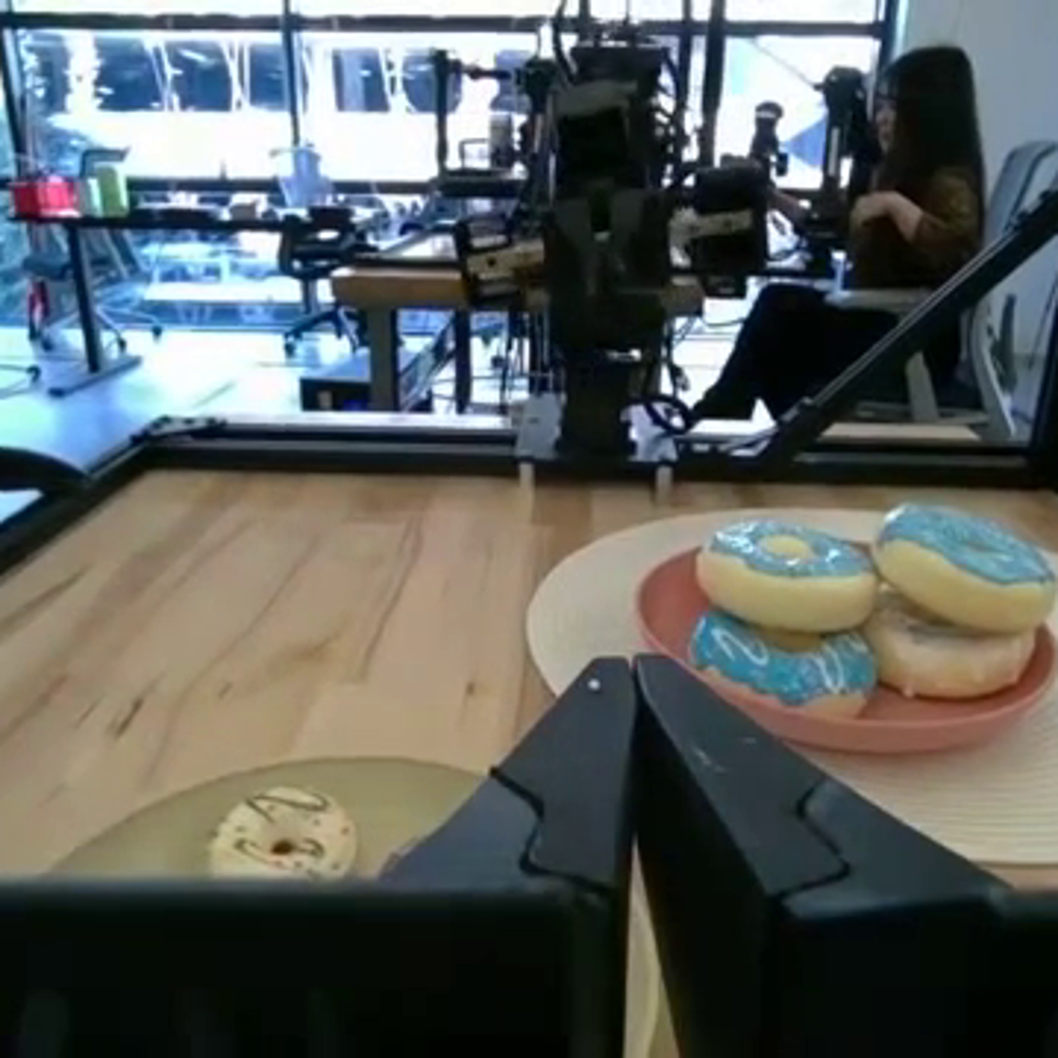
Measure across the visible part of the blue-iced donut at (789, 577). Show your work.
Real size ~ 8.1 cm
Edge pixels: (696, 564), (877, 589)
Size in pixels = sqrt((877 - 696)**2 + (589 - 564)**2) = 183 px
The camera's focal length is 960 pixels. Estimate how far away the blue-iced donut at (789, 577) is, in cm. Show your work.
Distance from the camera = focal length * real size / size in pixels = 960 * 8.1 / 183 = 42.5 cm
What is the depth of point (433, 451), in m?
0.78
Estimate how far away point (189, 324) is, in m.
4.47
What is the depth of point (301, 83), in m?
3.87
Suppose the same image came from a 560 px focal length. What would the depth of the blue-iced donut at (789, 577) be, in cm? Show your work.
Distance from the camera = focal length * real size / size in pixels = 560 * 8.1 / 183 = 24.8 cm
